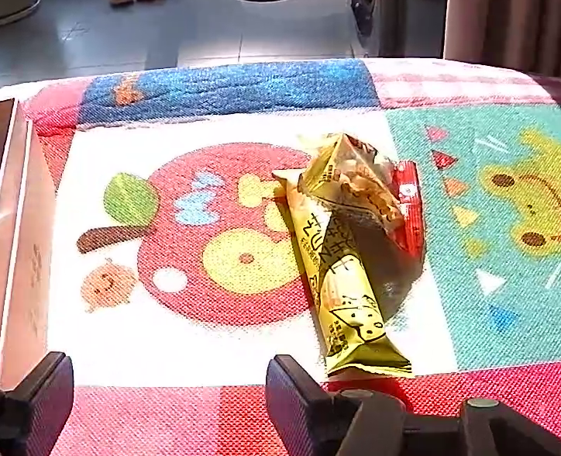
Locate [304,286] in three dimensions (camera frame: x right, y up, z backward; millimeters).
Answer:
(12, -27, -267)

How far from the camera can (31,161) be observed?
0.845ft

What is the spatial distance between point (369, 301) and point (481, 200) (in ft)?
0.38

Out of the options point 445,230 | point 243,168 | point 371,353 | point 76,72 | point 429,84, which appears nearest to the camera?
point 371,353

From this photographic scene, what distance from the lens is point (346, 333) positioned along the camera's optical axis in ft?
0.74

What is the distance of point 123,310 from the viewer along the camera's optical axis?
258mm

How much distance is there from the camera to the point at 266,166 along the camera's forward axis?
0.33 metres

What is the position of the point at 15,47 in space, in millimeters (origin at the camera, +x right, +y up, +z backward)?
(-888, 629, -1770)

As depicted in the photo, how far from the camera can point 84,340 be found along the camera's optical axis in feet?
0.81

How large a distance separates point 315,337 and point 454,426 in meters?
0.16

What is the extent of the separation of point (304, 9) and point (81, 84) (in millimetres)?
1568

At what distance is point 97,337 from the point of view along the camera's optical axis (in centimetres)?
24.7

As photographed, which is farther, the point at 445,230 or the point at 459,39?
the point at 459,39

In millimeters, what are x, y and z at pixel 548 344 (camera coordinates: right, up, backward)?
(123, -51, -238)

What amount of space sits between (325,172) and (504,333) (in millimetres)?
109

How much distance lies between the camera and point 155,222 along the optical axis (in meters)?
0.30

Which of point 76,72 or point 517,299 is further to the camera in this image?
point 76,72

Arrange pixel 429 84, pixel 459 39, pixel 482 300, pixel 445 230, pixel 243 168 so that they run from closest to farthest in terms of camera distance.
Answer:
1. pixel 482 300
2. pixel 445 230
3. pixel 243 168
4. pixel 429 84
5. pixel 459 39

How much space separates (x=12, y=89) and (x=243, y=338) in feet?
0.97

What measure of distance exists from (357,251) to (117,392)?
0.12 m

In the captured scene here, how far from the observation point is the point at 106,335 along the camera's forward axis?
248 mm

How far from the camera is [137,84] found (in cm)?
38.7

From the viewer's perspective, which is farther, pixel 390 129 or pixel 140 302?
pixel 390 129
